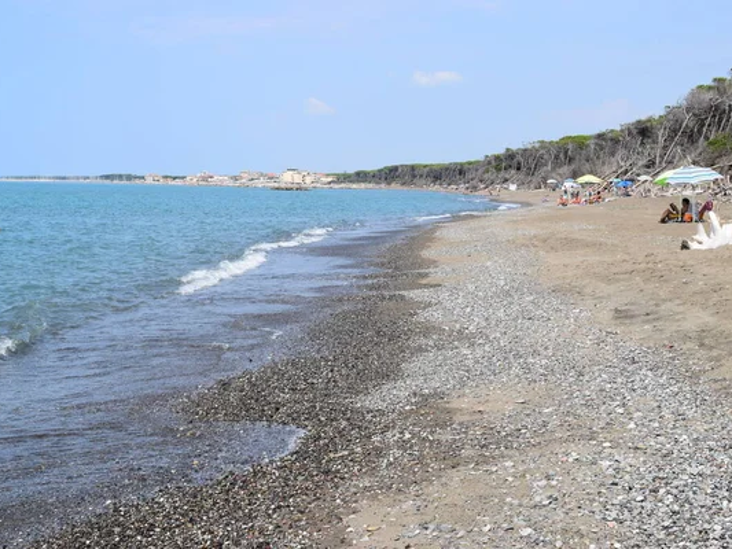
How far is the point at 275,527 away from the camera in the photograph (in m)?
6.72

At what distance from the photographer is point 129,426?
10.4 meters

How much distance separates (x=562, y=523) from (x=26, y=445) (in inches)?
294

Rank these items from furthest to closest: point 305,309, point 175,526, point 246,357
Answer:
point 305,309, point 246,357, point 175,526

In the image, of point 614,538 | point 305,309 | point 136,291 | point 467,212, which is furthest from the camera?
point 467,212

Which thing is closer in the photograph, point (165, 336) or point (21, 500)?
point (21, 500)

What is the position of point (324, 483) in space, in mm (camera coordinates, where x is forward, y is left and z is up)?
(7714, 459, -2335)

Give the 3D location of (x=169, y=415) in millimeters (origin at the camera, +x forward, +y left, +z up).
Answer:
(10809, 3052, -2189)

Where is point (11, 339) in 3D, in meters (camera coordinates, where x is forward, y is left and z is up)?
(16.82, 8.53, -1.57)

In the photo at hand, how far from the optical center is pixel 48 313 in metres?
20.6

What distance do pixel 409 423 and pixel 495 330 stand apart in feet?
18.9

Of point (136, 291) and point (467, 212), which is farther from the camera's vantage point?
point (467, 212)

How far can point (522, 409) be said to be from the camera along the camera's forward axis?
9.54m

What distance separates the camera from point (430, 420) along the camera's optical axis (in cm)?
952

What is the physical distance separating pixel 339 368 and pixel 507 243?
2181cm

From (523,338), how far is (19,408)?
9.15m

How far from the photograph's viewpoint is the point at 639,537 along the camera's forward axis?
5634mm

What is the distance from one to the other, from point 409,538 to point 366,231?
4615cm

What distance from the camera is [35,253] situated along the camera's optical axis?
38.6m

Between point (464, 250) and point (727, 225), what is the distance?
13.9 meters

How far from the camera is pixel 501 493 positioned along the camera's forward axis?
683 cm

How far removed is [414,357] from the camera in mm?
13273
